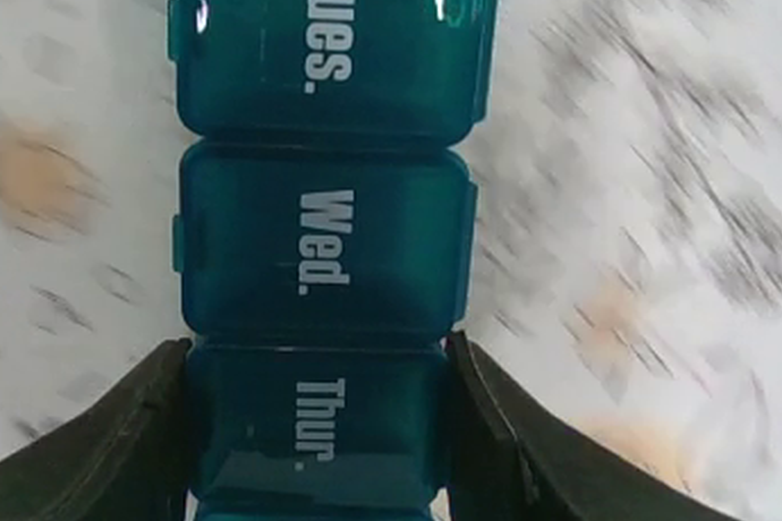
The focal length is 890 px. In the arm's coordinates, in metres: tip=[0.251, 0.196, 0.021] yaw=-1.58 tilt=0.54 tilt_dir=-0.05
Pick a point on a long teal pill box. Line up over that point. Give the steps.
Long teal pill box: pixel (336, 26)
Spot straight below the gripper: (321, 360)
Error right in the image: about 0.002 m
Error up in the image: about 0.056 m
Image right, in the arm's axes = (cos(yaw), sin(yaw)) = (cos(-1.58), sin(-1.58)) = (-0.009, -1.000)
Image up, in the arm's axes = (-sin(yaw), cos(yaw)) = (1.000, -0.009)
Move = error right * image right + error up * image up = 0.002 * (-0.009, -1.000) + 0.056 * (1.000, -0.009) = (0.056, -0.003) m
Goal = tip + move = (0.251, 0.196) + (0.056, -0.003) = (0.307, 0.193) m
Distance to move = sqrt(0.056^2 + (-0.003)^2) = 0.056 m
Lined up before the move (within 0.02 m)? 0.056 >= 0.02, so no
